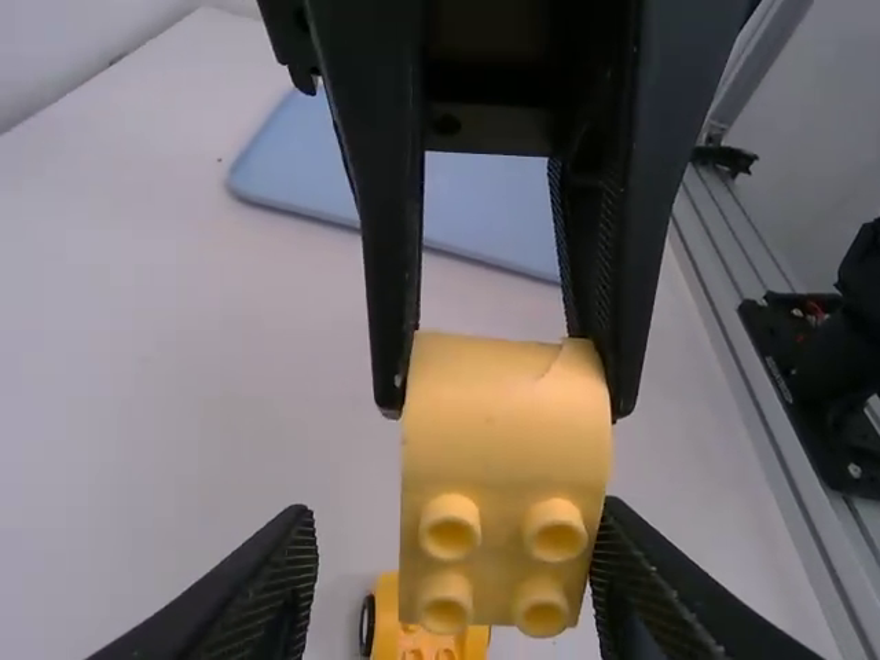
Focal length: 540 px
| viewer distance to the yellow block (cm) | 8.1 |
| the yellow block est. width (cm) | 3.2 |
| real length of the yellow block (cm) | 5.0 |
